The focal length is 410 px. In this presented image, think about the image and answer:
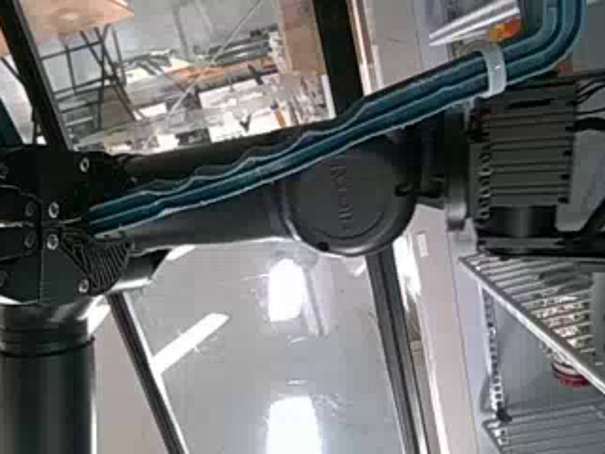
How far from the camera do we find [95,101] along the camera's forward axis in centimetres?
62.6

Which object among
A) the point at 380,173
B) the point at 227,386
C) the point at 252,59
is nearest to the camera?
the point at 380,173

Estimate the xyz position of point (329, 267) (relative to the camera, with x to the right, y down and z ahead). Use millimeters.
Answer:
(43, 67, 683)

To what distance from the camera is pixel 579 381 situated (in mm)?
502

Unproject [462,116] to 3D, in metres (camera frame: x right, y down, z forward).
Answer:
(0.083, -0.058, 0.223)

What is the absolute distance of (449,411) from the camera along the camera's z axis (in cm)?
67.0

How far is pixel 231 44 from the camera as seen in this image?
23.41 inches

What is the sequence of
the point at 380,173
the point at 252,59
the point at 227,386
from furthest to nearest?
the point at 227,386 → the point at 252,59 → the point at 380,173

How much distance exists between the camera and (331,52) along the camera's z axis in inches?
21.59

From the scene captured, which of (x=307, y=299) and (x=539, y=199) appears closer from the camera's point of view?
(x=539, y=199)

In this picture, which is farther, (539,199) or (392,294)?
(392,294)

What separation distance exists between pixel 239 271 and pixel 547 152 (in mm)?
541

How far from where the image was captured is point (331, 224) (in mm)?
226

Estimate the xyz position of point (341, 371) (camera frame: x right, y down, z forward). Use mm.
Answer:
(67, 258, 740)

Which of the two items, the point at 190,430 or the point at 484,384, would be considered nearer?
the point at 484,384

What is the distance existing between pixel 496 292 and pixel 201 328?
483mm

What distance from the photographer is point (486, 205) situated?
0.229 metres

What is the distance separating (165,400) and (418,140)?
746 millimetres

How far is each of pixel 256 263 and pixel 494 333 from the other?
0.375m

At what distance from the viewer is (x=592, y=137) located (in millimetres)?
561

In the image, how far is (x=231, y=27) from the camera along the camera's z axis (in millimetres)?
588

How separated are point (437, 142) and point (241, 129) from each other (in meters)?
0.447

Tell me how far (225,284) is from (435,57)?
1.520 feet
